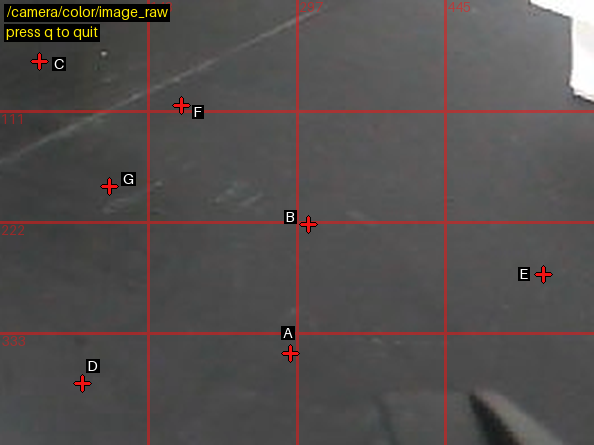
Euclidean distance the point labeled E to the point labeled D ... 18.3 centimetres
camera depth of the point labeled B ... 47.4 centimetres
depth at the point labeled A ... 41.2 centimetres
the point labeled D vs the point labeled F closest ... The point labeled D
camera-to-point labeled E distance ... 44.9 centimetres
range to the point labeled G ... 49.6 centimetres
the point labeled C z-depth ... 59.1 centimetres
